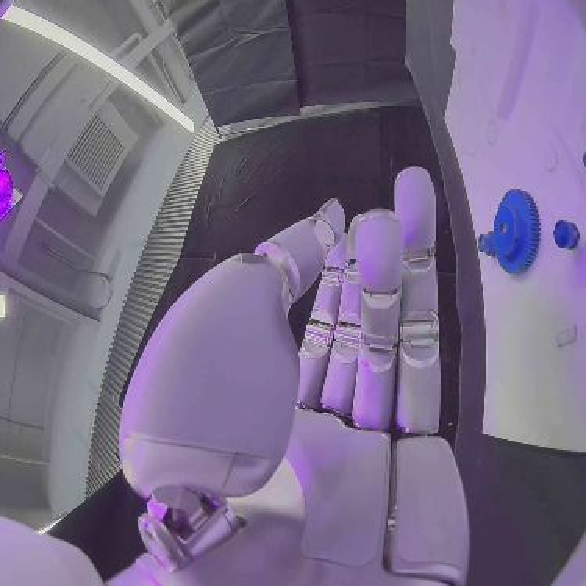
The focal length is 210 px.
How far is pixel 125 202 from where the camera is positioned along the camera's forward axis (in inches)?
60.79

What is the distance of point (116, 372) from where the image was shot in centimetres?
109.0

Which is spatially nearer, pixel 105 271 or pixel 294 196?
pixel 294 196

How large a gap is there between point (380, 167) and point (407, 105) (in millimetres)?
438

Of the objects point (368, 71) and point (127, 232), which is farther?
point (127, 232)

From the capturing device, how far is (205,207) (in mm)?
1167

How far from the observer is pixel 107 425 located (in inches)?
40.06

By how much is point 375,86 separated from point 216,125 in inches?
41.74

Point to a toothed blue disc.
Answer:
(516,230)

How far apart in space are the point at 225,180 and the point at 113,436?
1.559m

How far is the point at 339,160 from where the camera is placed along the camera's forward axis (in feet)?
3.025

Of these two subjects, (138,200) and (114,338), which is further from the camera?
(138,200)

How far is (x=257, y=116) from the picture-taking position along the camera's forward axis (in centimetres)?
117.4

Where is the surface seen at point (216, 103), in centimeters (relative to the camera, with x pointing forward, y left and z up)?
(112.2, 48.9, 99.6)

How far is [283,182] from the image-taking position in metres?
1.001

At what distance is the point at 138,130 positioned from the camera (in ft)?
5.368

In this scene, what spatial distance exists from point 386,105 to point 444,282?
0.837m

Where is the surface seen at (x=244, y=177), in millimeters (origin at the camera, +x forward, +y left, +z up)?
(1121, 272, 530)
